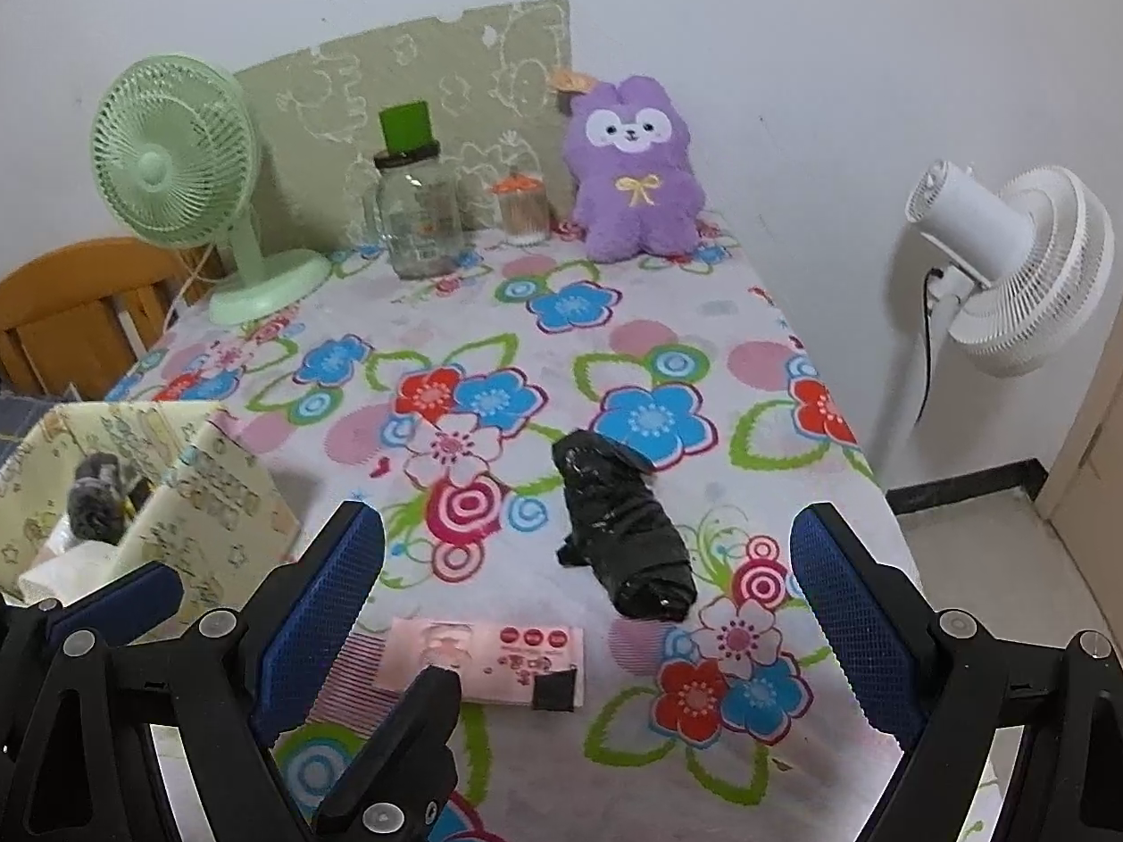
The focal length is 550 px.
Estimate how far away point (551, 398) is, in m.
0.376
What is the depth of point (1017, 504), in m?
1.011
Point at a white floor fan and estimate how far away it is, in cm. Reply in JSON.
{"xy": [1034, 247], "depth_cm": 47.5}
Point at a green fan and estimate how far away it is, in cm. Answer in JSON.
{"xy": [176, 151], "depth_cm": 39.5}
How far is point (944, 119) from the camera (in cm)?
59.7
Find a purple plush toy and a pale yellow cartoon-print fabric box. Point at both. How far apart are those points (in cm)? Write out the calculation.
Purple plush toy: pixel (627, 143), depth ~ 53.6 cm
Pale yellow cartoon-print fabric box: pixel (215, 518), depth ~ 21.4 cm
Offset in the image plane ~ 37.2 cm
Depth offset = 53.6 - 21.4 = 32.2 cm
Distance = sqrt(offset in the image plane**2 + depth offset**2) = sqrt(37.2**2 + 32.2**2) = 49.2 cm
